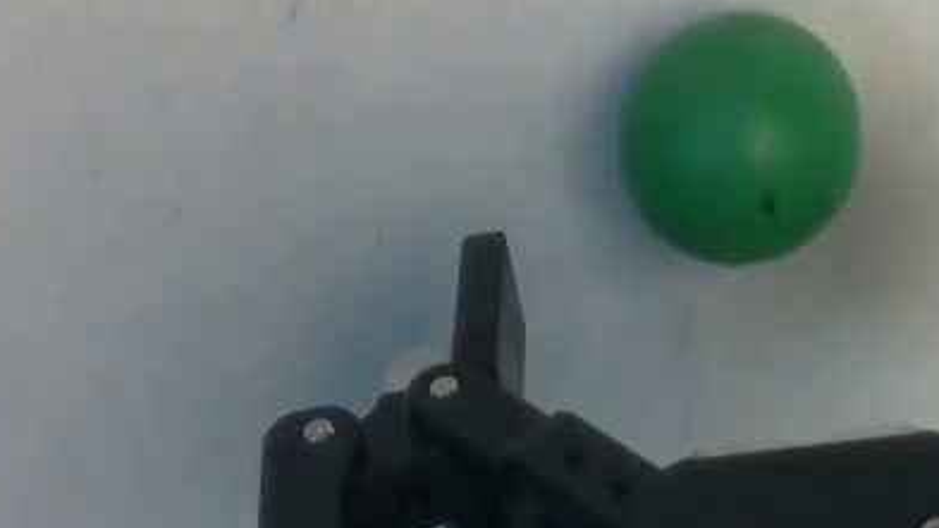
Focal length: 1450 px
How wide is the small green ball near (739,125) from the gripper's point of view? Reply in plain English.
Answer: Measured across, the small green ball near (739,125) comes to 4.1 cm.
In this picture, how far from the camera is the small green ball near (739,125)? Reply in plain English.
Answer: The estimated depth of the small green ball near (739,125) from the camera is 24.1 cm.
